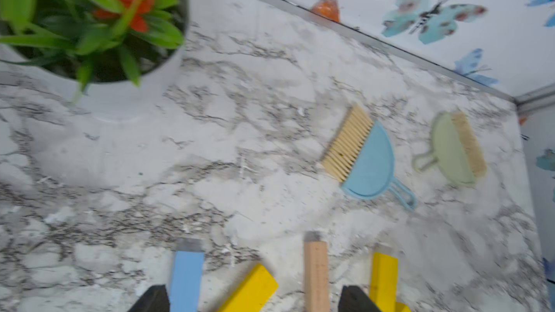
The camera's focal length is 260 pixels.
TCP lateral offset to the brush near (370, 163): 174mm to the right.
lens-to-brush near (370, 163) distance: 385mm.
